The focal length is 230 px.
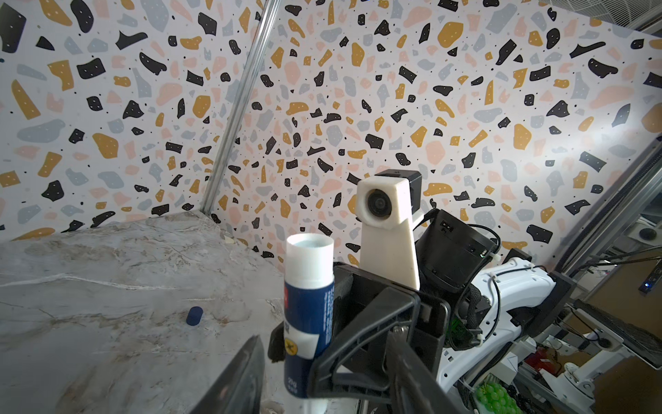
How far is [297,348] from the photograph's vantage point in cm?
11.3

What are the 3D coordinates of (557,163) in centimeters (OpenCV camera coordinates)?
(59.0, -13.3, 59.3)

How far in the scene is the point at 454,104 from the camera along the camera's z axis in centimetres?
64.4

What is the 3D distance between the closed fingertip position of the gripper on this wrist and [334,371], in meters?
0.034

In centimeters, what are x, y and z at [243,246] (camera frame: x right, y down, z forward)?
(-27.8, 8.8, 77.7)

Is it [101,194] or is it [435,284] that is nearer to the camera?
[435,284]

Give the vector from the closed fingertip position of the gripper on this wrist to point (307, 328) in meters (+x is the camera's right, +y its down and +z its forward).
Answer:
(-0.008, -0.002, 0.016)

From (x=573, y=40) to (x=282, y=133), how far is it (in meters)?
0.780

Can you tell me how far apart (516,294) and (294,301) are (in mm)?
368

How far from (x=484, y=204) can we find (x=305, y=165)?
0.545m

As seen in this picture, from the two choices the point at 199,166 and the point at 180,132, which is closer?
the point at 180,132

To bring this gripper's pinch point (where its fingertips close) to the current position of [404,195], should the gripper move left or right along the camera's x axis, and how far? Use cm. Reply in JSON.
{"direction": "right", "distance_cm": 5.3}

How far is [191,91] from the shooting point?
2.036 feet

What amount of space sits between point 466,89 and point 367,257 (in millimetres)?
668

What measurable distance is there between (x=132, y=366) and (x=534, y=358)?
147.0 cm

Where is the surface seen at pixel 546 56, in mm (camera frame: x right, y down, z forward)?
(545, -375, 575)

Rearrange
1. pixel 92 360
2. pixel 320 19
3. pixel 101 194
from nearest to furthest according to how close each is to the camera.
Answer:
1. pixel 92 360
2. pixel 101 194
3. pixel 320 19

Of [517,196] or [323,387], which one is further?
[517,196]

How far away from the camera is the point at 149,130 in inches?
22.69

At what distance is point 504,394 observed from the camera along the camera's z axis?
648 millimetres

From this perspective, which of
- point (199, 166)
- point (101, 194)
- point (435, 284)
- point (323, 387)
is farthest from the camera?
point (199, 166)

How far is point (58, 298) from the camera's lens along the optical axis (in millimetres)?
392

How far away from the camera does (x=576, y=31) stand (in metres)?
0.553

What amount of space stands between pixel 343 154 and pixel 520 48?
1.671 ft

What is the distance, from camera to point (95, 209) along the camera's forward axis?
0.557 metres

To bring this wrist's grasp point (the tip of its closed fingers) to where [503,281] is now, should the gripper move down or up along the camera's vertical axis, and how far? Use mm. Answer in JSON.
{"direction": "down", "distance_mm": 33}

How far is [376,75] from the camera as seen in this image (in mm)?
681
